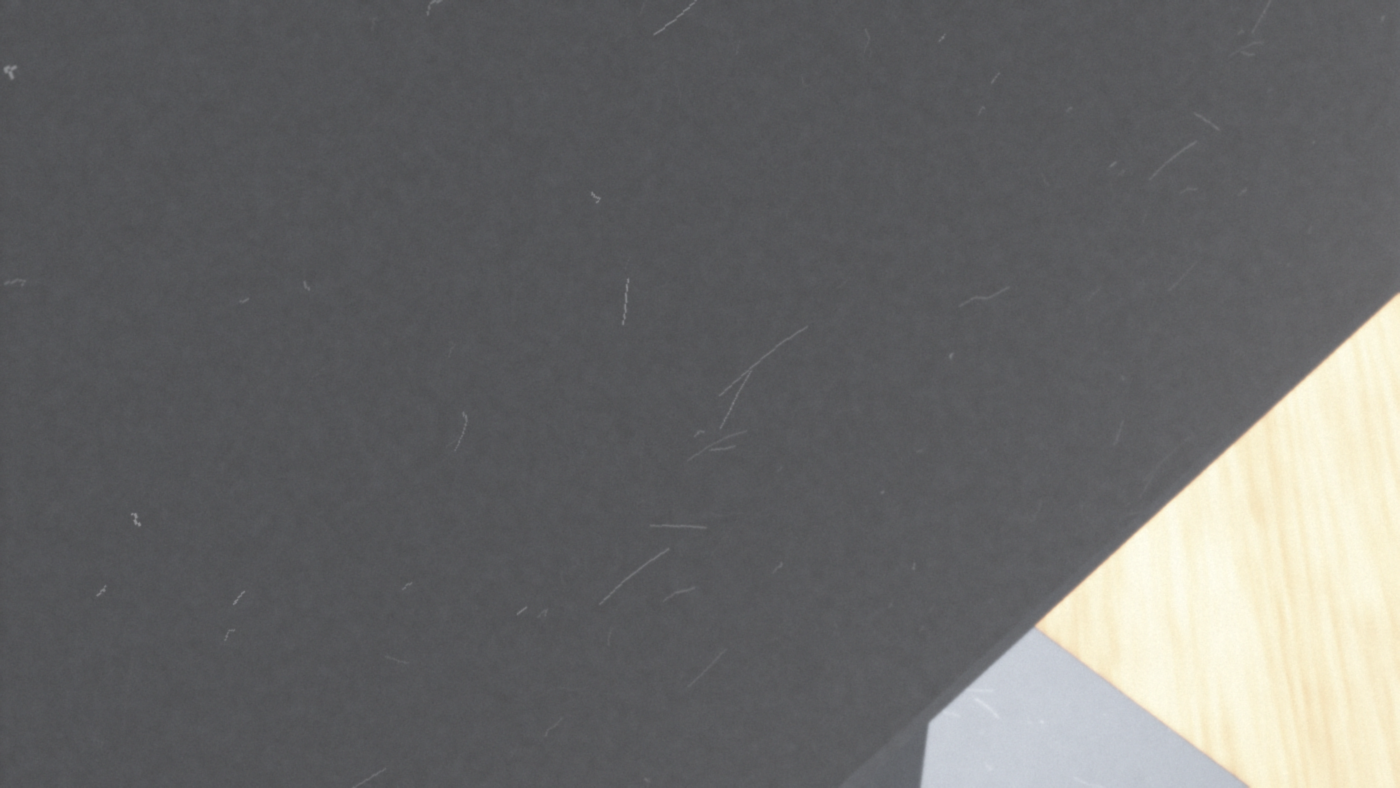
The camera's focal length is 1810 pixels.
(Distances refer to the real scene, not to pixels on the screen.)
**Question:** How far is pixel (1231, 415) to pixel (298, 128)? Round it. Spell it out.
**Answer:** thirty-six centimetres

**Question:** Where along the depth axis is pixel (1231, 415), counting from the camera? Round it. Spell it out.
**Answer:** fifty centimetres

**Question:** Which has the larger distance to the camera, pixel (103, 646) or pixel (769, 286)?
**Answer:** pixel (769, 286)

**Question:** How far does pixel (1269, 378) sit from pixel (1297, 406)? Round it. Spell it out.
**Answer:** sixteen centimetres

